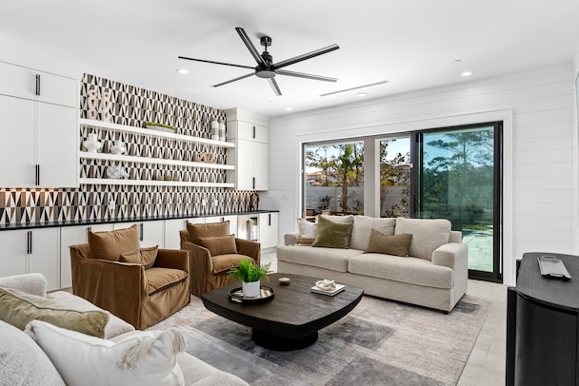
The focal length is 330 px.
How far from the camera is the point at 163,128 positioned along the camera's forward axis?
17.5 feet

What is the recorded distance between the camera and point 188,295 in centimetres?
357

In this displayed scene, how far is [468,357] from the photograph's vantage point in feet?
8.13

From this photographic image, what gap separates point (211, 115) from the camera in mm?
6377

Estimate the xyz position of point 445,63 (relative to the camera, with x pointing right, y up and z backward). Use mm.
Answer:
(1927, 1609, -4063)

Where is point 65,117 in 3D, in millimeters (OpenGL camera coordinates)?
(-2755, 931, -4116)

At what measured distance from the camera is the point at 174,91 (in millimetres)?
5344

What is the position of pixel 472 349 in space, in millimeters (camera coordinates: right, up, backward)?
(1466, -1252, -2618)

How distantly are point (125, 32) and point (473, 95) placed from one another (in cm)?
448

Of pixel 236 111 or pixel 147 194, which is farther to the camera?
pixel 236 111

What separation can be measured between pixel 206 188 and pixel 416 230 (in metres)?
3.91

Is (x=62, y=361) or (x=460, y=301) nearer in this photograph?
(x=62, y=361)

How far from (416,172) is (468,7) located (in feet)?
8.98

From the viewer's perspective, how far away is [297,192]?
6639mm

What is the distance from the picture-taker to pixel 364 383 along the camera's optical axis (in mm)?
2125

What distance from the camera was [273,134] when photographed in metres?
7.06

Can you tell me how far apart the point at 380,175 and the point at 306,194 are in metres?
1.57

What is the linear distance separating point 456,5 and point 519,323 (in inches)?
106

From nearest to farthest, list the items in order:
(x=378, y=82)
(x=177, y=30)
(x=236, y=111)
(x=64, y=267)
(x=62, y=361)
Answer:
1. (x=62, y=361)
2. (x=177, y=30)
3. (x=64, y=267)
4. (x=378, y=82)
5. (x=236, y=111)

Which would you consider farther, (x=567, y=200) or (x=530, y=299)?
(x=567, y=200)

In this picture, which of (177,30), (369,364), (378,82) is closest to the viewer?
(369,364)

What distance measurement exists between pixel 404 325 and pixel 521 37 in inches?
125

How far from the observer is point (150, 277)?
3.15 meters
